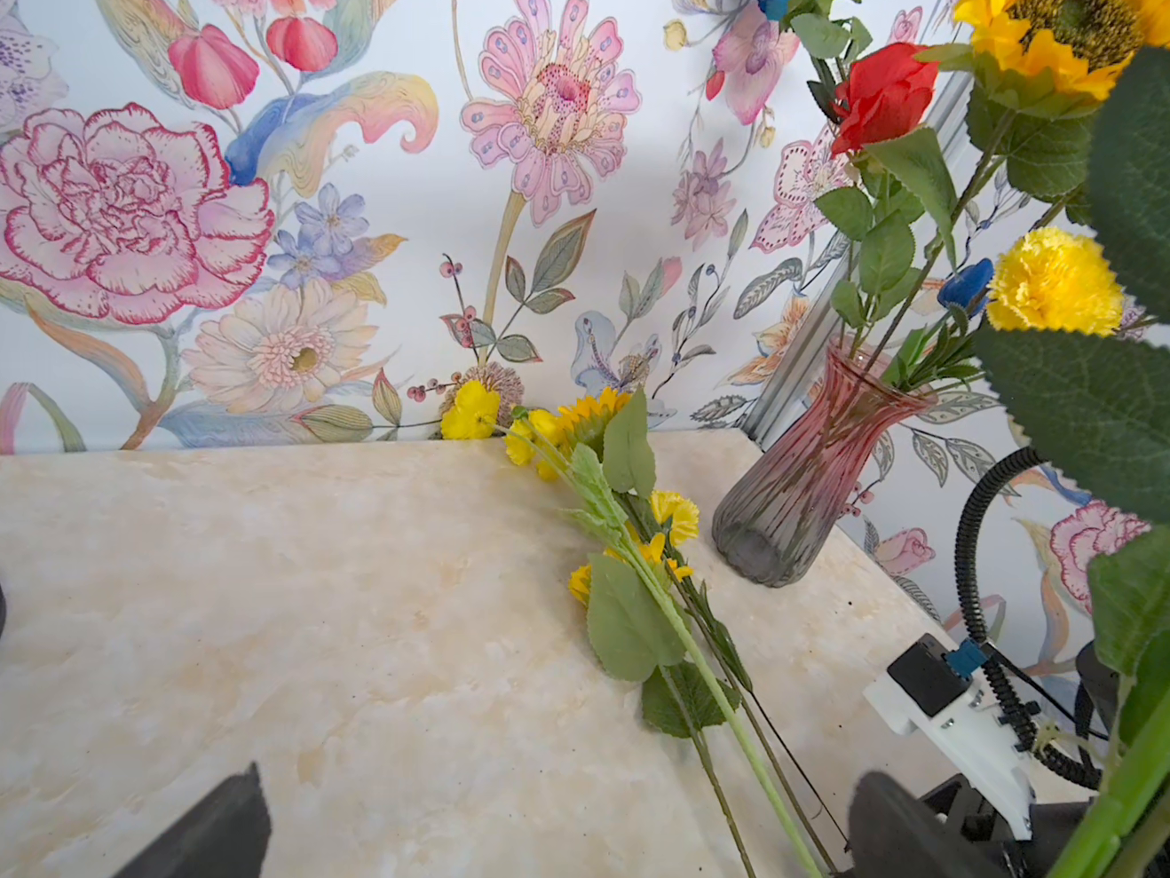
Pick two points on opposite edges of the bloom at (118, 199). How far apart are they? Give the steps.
Physical span ≈ 12.4 cm
Opposite edges: (116, 320), (121, 108)
Apparent span = √((121 - 116)² + (320 - 108)²) = 212 px
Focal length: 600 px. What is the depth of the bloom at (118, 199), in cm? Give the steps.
Distance from the camera = focal length · physical span / apparent span = 600 · 12.4 / 212 = 35.1 cm
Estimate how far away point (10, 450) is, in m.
0.416
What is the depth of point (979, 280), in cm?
48.7
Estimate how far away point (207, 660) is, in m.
0.342
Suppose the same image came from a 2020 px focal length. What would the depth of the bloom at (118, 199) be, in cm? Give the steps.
Distance from the camera = focal length · physical span / apparent span = 2020 · 12.4 / 212 = 118.2 cm
